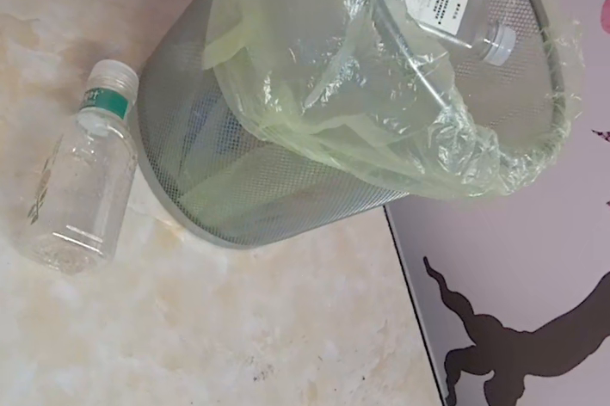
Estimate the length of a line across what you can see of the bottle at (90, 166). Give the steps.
Real size: about 6.1 cm
Edges: (52, 154), (132, 180)
Size in the image = sqrt((132 - 52)^2 + (180 - 154)^2) = 84 px
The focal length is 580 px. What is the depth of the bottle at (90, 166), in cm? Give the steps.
Depth = focal length * real size / size in the image = 580 * 6.1 / 84 = 42.1 cm
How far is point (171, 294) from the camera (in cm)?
49.6
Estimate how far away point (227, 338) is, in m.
0.520
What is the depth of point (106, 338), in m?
0.446
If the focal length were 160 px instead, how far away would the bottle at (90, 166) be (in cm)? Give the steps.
Depth = focal length * real size / size in the image = 160 * 6.1 / 84 = 11.6 cm
